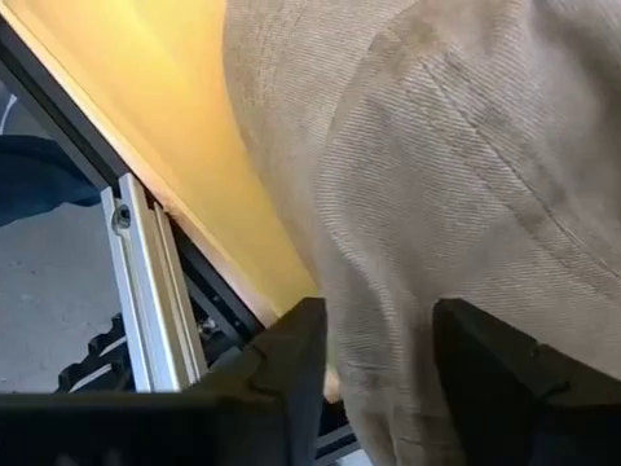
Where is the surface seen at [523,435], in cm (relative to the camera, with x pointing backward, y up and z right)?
(-6.2, -3.1, 3.3)

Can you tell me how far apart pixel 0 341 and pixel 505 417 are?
157.4cm

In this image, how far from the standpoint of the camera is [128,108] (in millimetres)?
174

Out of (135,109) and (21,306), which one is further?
(21,306)

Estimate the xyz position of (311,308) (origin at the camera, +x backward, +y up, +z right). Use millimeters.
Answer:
(-93, -17, 0)

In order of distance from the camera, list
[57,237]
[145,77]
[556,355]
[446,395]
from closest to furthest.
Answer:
[556,355]
[446,395]
[145,77]
[57,237]

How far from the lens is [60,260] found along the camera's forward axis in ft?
3.795

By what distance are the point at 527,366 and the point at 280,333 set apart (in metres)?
0.043

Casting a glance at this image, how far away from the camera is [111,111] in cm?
17.2

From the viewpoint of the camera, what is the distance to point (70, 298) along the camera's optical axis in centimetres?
120.9

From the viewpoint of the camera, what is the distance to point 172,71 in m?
0.175

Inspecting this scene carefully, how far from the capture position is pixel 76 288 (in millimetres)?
1193

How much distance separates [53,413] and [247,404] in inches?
0.66

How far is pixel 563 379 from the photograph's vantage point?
0.059m

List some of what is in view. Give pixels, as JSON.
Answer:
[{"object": "yellow tray", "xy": [183, 143]}]

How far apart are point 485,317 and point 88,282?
127.6cm

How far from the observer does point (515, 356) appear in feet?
0.222

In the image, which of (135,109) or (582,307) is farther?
(135,109)
